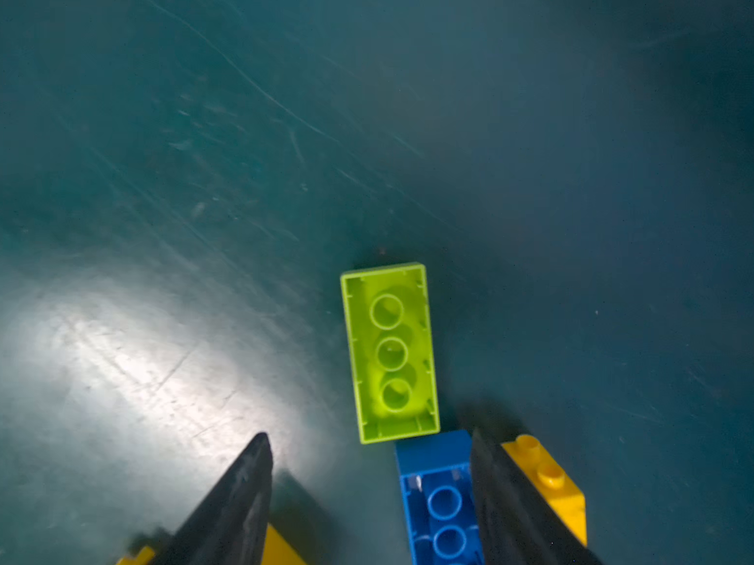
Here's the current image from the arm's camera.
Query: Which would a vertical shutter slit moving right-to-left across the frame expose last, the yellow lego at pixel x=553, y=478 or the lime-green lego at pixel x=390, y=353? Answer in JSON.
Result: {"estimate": "the lime-green lego"}
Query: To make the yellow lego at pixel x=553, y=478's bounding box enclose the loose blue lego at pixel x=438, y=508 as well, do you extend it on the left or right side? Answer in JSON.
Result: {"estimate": "left"}
